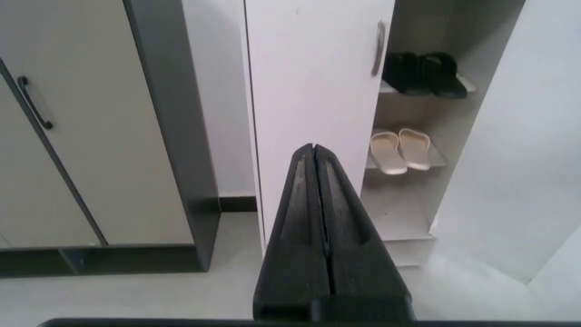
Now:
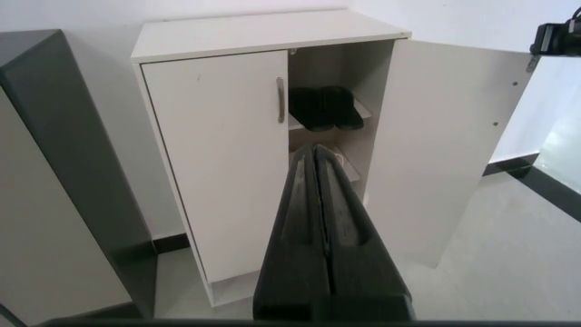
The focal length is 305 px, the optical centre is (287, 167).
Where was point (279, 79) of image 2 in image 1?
[380, 24]
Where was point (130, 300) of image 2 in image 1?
[193, 243]
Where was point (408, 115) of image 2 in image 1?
[527, 87]
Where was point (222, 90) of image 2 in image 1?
[321, 29]
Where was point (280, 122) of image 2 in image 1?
[374, 75]
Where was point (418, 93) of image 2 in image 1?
[549, 57]
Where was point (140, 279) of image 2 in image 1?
[204, 228]
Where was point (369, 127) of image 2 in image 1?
[471, 104]
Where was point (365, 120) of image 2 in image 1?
[469, 92]
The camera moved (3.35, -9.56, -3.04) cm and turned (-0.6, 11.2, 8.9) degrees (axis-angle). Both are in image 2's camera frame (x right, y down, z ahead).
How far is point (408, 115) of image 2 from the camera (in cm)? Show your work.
In image 1: (527, 87)
Lens distortion: small
Without the rotation = (527, 87) rotated by (0.6, -11.2, -8.9) degrees = (430, 65)
Disparity in y = 65 - 115 = -50 px
Pixels from centre = 65 - 167 = -102 px
Depth = (focal length * move down - pixels from centre * move ahead) / disparity = (305 * (-9.56) - (-102) * (-3.04)) / (-50) = (-2915.8 - 310.08) / (-50) = -3225.88 / (-50) = 64.5 cm
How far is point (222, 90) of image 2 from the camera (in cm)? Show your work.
In image 1: (321, 29)
Lens distortion: small
Without the rotation = (321, 29) rotated by (0.6, -11.2, -8.9) degrees = (239, 26)
Disparity in y = 26 - 90 = -64 px
Pixels from centre = 26 - 167 = -141 px
Depth = (focal length * move down - pixels from centre * move ahead) / disparity = (305 * (-9.56) - (-141) * (-3.04)) / (-64) = (-2915.8 - 428.64) / (-64) = -3344.44 / (-64) = 52.3 cm
